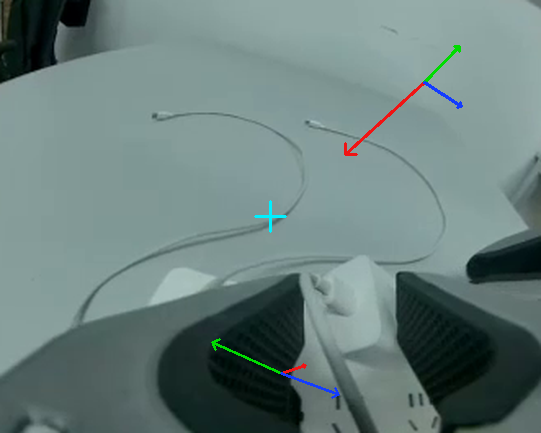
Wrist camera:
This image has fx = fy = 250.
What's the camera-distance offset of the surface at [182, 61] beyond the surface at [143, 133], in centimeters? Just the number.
26.5
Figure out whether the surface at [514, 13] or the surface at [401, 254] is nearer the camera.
surface at [401, 254]
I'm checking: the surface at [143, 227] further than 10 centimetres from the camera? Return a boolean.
True
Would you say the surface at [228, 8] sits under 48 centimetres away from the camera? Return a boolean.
False
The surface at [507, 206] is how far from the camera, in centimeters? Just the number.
32.1
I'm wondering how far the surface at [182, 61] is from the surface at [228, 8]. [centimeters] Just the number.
53.9
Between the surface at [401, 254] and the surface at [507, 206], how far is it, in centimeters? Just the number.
30.9
